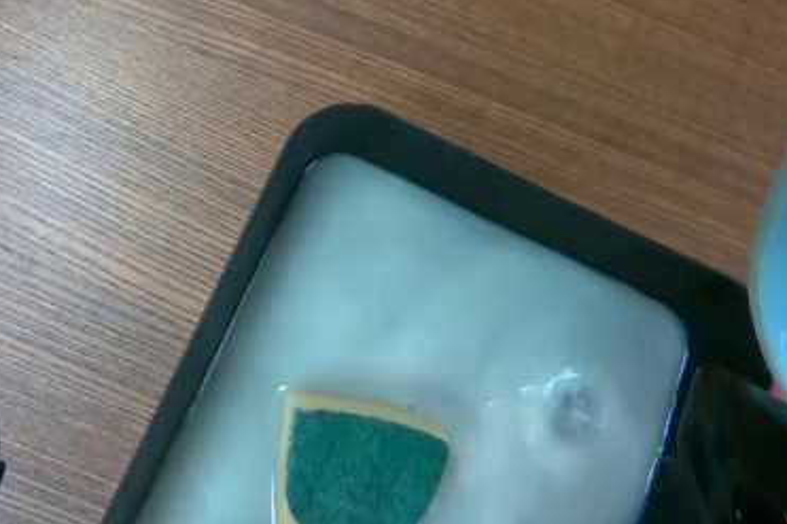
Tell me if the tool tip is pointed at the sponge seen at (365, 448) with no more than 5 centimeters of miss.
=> Nope.
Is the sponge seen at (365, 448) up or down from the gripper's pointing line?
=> Down.
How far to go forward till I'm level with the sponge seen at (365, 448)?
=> 3.5 inches.
